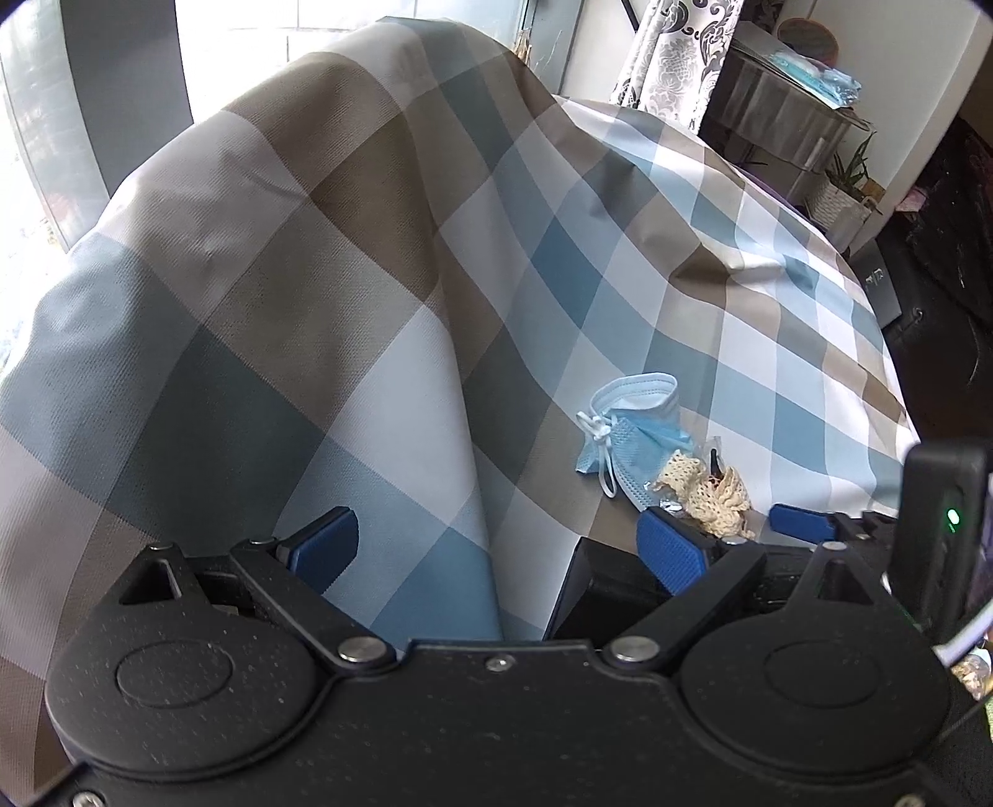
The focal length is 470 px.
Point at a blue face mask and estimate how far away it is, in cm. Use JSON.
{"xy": [632, 429], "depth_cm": 25.5}
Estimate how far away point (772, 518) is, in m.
0.28
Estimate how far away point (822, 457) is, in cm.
32.1
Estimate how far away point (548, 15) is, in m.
0.83
